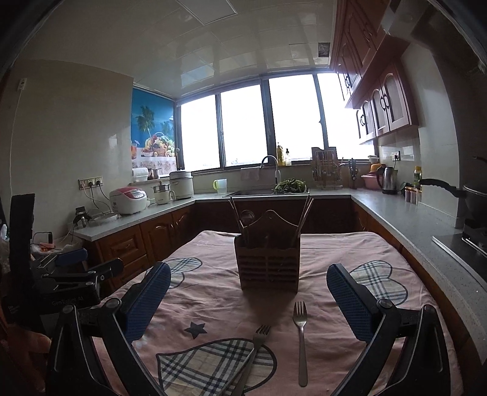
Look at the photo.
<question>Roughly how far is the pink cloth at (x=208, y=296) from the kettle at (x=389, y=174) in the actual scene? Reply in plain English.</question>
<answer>Straight-line distance, the pink cloth at (x=208, y=296) to the kettle at (x=389, y=174): 1.560 metres.</answer>
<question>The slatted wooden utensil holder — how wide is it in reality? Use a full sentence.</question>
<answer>The estimated width of the slatted wooden utensil holder is 0.143 metres.</answer>
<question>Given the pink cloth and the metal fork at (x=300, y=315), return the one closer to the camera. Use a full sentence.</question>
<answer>Between the metal fork at (x=300, y=315) and the pink cloth, the nearer to the camera turns out to be the metal fork.</answer>
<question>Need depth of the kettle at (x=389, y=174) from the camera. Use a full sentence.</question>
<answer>The kettle at (x=389, y=174) appears at a camera distance of 1.192 metres.</answer>
